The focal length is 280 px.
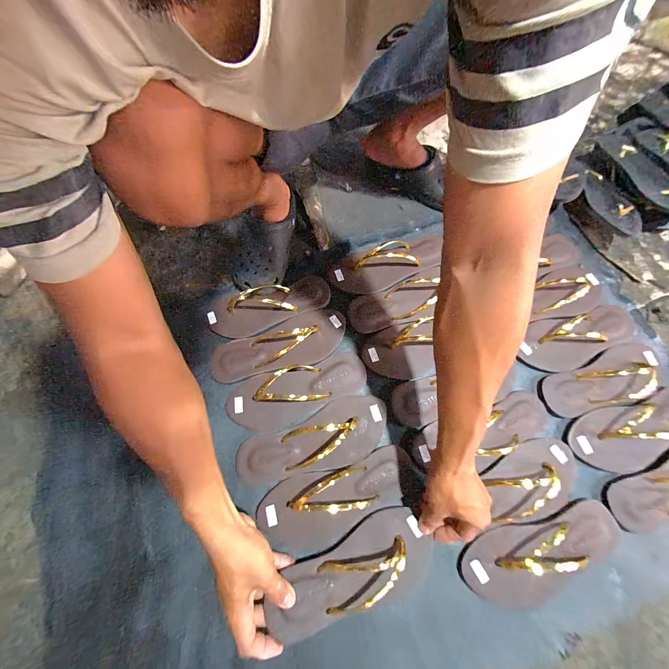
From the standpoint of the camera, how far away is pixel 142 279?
0.862ft

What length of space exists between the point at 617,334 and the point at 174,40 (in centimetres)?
70.9

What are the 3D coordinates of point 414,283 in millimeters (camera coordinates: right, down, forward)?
(147, -93, 517)

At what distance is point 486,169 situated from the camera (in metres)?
0.19

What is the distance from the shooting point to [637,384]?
0.47 metres

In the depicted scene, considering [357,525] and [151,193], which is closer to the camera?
[151,193]

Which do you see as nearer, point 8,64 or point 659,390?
point 8,64

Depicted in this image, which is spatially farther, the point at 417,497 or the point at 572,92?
the point at 417,497

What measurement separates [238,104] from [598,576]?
70.1 cm

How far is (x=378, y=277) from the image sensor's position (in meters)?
0.53

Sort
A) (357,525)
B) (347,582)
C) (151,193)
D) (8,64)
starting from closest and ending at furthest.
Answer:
(8,64)
(151,193)
(347,582)
(357,525)

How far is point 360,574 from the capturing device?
0.37 metres

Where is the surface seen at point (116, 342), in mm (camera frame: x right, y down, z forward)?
(-197, 7, 256)

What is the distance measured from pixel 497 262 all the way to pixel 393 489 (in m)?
0.35

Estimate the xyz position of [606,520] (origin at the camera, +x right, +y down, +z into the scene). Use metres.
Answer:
(0.396, 0.271, 0.411)

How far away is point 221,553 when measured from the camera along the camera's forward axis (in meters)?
0.31

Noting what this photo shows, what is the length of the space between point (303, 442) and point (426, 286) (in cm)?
34.1

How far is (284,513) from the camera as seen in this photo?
406mm

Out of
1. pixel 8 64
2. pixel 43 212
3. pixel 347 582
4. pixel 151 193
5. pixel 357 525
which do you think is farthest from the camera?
pixel 357 525

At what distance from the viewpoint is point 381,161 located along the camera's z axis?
1.944 ft

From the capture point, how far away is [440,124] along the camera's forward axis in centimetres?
70.3

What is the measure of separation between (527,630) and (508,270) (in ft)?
1.61

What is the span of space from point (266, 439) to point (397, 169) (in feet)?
1.92
